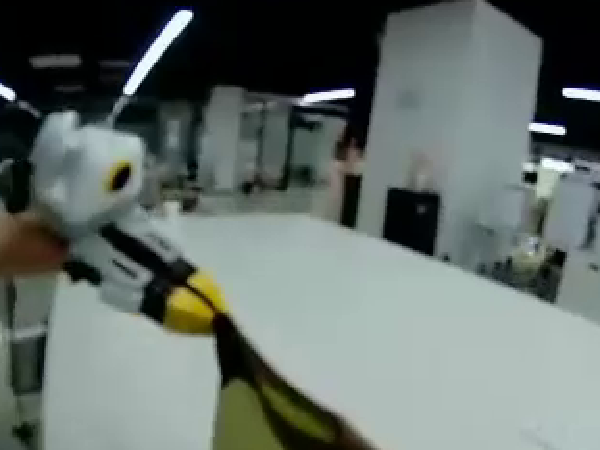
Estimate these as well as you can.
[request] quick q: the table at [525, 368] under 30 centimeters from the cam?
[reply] no
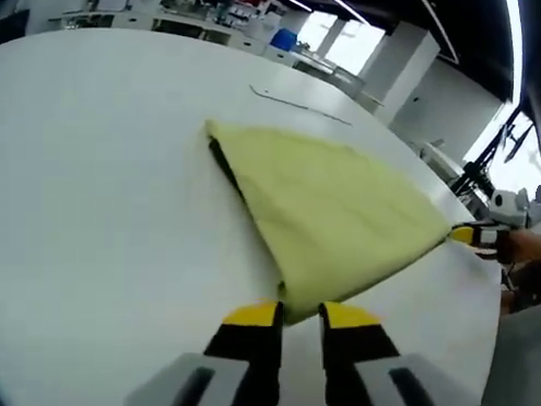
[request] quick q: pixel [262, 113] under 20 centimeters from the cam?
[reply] no
